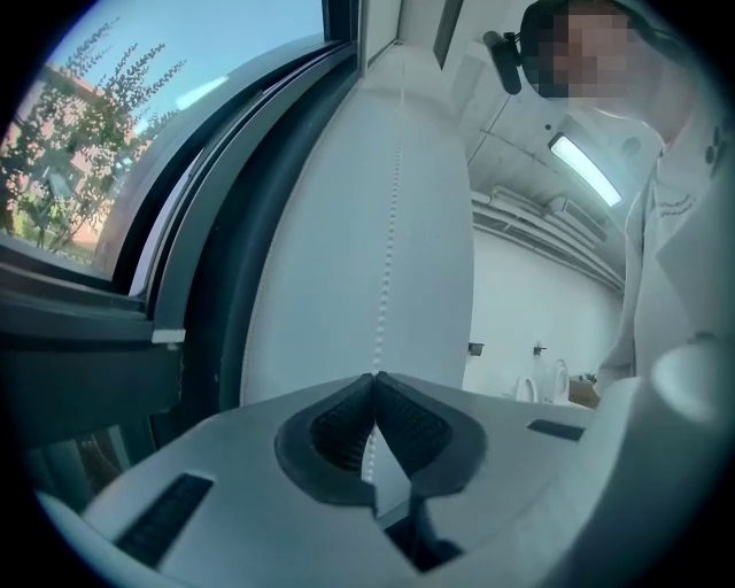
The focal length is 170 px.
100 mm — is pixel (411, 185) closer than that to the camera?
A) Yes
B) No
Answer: B) No
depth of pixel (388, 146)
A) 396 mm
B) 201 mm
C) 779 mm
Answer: B) 201 mm
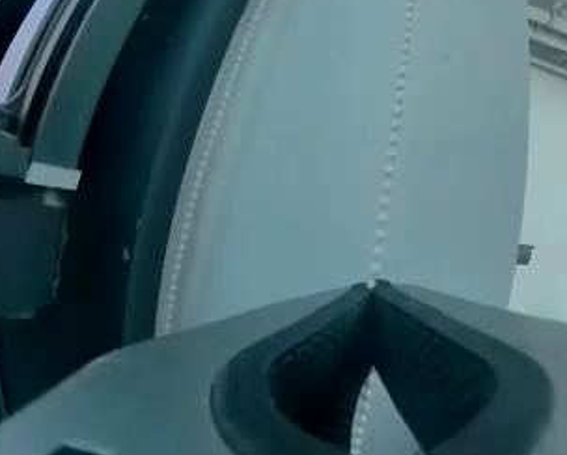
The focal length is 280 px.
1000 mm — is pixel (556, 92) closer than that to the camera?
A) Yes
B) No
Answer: B) No
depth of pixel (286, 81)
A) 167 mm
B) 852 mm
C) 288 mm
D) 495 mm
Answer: A) 167 mm
